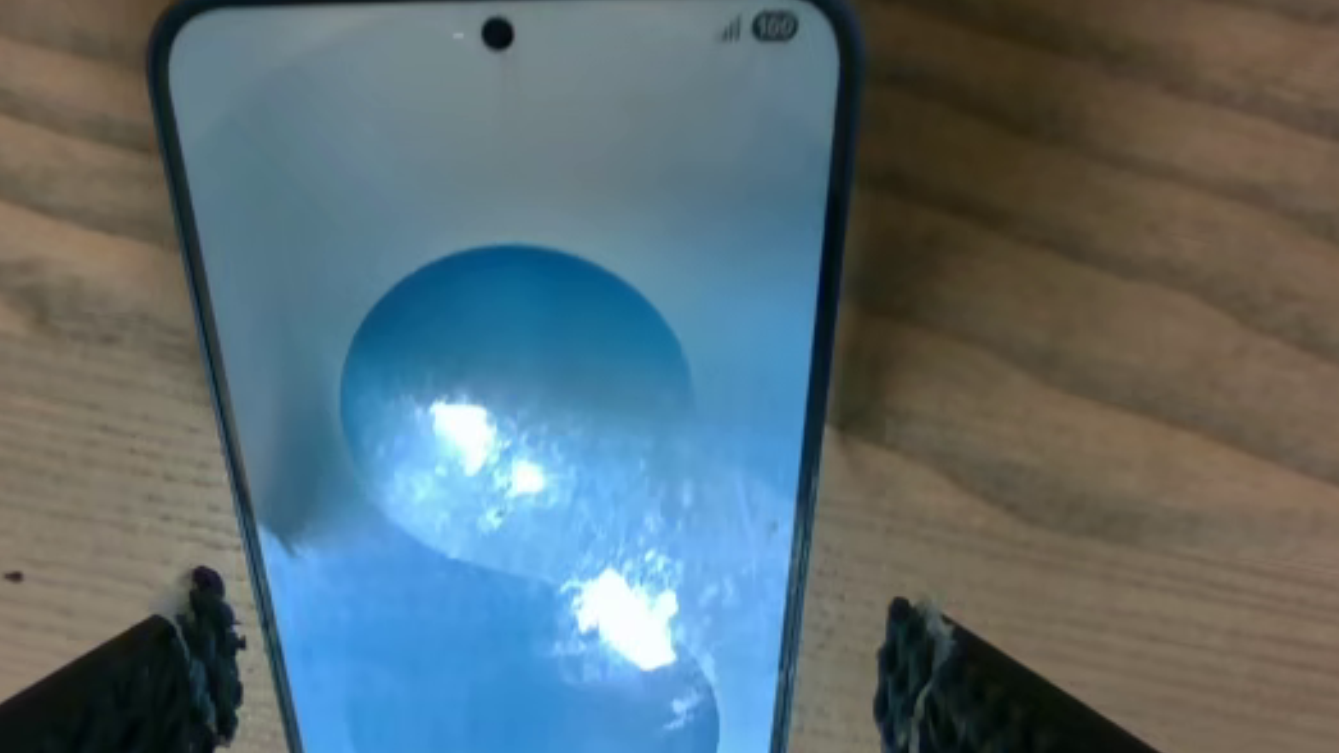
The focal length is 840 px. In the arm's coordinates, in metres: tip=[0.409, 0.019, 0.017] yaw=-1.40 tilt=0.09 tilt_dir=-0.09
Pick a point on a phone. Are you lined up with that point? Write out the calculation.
Phone: at (510, 172)
Spot straight below the gripper: (555, 574)
Gap right in the picture ≈ -0.005 m
Gap up in the picture ≈ 0.053 m
Picture right, in the arm's axes = (cos(yaw), sin(yaw)) = (cos(-1.40), sin(-1.40)) = (0.170, -0.985)
Picture up, in the arm's axes = (-sin(yaw), cos(yaw)) = (0.985, 0.170)
Move = gap right * picture right + gap up * picture up = -0.005 * (0.170, -0.985) + 0.053 * (0.985, 0.170) = (0.051, 0.014) m
Target = tip + move = (0.409, 0.019) + (0.051, 0.014) = (0.460, 0.033) m
Length of the move = sqrt(0.051^2 + 0.014^2) = 0.053 m
Lined up (within 0.02 m)? 0.053 >= 0.02, so no
